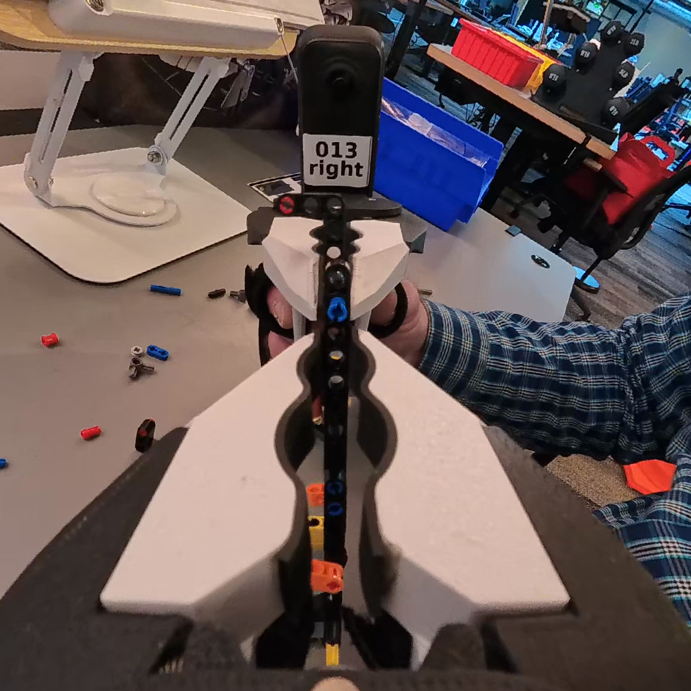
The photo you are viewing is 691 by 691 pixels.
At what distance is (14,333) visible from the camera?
30.7cm

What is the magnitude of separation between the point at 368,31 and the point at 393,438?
0.237 metres

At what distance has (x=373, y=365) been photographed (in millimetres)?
114

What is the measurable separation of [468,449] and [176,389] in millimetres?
276

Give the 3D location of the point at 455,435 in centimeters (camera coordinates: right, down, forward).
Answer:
(2.2, 1.8, 9.1)

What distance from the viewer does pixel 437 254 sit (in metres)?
0.657

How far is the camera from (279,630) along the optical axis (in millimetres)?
219

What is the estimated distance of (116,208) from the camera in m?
0.434

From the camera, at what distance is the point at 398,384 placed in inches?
4.18

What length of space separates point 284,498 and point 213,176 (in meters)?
0.563

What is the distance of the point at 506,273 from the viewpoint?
2.318 feet

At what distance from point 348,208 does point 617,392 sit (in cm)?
29.0

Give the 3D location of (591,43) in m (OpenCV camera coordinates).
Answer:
(0.842, -1.021, 1.723)

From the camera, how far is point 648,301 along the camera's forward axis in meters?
3.213

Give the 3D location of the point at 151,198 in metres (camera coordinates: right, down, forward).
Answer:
(-0.189, -0.138, 0.466)

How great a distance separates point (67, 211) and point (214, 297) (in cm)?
14.8

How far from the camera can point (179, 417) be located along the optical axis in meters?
0.308
